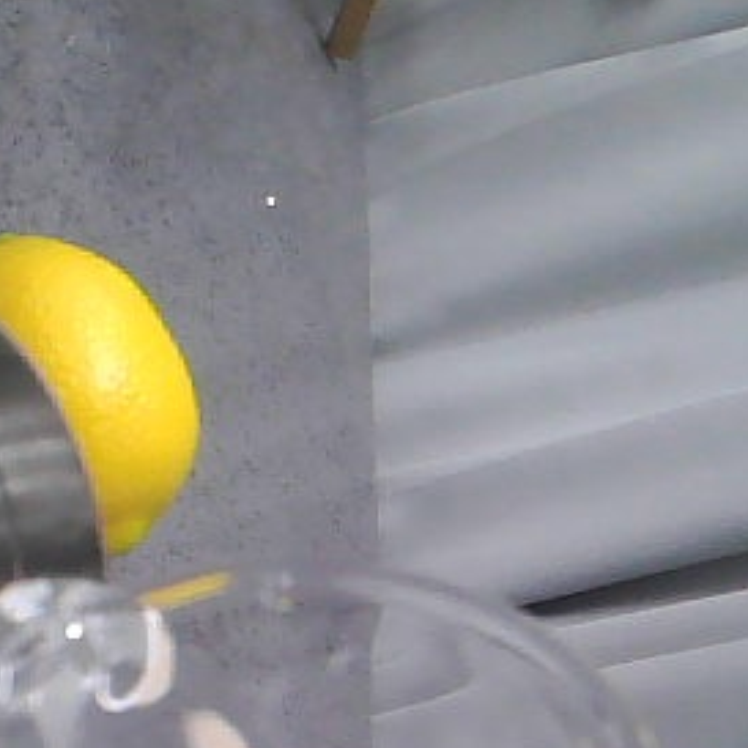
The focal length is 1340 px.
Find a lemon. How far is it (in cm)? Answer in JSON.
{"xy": [91, 330], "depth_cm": 33.4}
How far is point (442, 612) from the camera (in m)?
0.103
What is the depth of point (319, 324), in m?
0.728
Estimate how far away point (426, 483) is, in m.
0.754
